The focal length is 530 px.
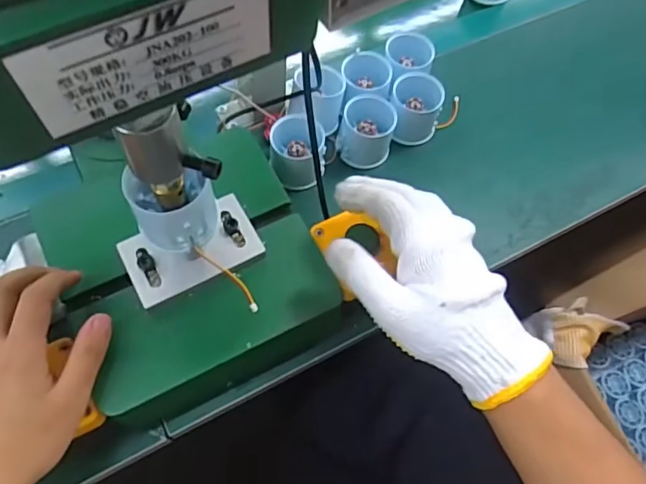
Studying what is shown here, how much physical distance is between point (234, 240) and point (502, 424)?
0.233m

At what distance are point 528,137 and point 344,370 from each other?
0.331 meters

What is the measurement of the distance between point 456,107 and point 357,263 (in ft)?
1.025

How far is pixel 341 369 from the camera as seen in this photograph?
1.656ft

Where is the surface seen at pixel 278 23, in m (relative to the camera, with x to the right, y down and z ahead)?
(-0.015, -0.073, 0.178)

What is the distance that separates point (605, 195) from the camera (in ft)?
1.786

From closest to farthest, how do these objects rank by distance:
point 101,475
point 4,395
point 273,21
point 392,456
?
point 273,21 → point 4,395 → point 101,475 → point 392,456

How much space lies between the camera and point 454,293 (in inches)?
13.23

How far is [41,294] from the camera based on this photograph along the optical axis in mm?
358

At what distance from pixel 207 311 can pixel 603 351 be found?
0.974 m

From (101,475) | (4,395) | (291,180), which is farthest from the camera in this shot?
(291,180)

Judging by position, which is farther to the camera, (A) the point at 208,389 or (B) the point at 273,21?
(A) the point at 208,389

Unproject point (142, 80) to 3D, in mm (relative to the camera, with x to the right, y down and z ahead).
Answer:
(-56, -51, 167)

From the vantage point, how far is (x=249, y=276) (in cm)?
41.3

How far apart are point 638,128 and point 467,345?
0.405 m

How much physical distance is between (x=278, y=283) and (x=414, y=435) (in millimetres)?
165

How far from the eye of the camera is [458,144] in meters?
0.575

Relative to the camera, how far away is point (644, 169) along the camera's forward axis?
0.558m

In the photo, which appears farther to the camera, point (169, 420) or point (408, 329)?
point (169, 420)

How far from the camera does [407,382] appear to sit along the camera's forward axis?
0.430m

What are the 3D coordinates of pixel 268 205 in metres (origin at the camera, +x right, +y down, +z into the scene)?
(-0.045, -0.030, 0.443)

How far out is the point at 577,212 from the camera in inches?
21.13
